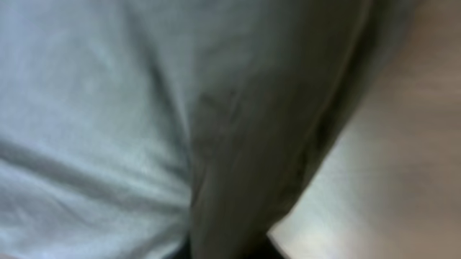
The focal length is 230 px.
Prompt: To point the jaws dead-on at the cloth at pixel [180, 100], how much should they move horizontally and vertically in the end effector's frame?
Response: left by 2.2 centimeters / up by 3.9 centimeters

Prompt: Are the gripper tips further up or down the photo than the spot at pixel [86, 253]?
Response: up

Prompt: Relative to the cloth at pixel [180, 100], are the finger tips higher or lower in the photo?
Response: lower

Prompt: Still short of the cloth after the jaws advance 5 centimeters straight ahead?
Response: no

